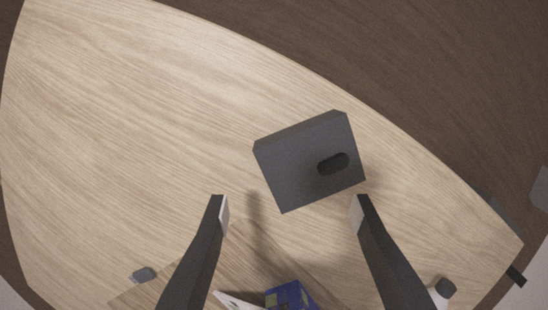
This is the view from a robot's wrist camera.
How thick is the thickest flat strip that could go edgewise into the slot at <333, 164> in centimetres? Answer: Approximately 1.2 centimeters
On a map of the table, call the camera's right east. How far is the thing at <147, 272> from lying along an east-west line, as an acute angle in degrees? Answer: Approximately 31 deg
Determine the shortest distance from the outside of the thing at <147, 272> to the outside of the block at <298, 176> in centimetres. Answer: Approximately 16.5 centimeters
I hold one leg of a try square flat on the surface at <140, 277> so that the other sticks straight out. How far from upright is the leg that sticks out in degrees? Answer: Approximately 2 deg
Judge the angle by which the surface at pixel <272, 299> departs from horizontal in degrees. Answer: Approximately 90 deg
